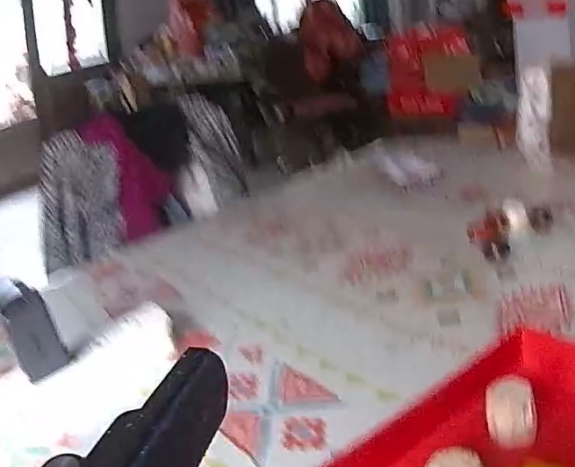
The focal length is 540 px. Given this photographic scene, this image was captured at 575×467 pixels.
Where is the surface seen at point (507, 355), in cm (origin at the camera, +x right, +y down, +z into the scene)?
(14.5, 8.5, 33.7)

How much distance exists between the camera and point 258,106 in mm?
3725

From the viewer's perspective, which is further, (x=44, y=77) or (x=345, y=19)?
(x=44, y=77)

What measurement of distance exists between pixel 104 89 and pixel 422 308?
4.79 meters

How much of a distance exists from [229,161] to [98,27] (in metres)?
4.39

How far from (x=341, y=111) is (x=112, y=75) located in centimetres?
266.2

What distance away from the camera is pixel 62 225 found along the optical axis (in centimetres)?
102.9

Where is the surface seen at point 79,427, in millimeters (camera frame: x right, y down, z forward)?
(-173, 150, 387)

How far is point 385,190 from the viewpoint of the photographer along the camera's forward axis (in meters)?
0.76

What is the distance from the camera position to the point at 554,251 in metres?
0.49

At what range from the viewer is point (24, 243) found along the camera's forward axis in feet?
11.16

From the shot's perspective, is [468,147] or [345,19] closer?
[468,147]

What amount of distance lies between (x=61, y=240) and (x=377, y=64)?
3091 millimetres

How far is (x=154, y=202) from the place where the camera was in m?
1.11

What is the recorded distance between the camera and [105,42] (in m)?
4.88

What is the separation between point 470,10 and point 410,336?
2809 millimetres

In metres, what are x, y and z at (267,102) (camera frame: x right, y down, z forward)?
(-0.159, -0.886, 3.648)

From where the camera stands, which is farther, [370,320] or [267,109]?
[267,109]

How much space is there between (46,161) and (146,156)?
0.697 ft

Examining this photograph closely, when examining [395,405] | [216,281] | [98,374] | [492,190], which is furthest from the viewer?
[492,190]

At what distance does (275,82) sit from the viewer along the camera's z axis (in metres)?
3.58

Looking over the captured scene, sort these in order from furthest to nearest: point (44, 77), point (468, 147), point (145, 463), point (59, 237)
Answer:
1. point (44, 77)
2. point (59, 237)
3. point (468, 147)
4. point (145, 463)

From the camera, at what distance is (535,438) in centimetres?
28.1
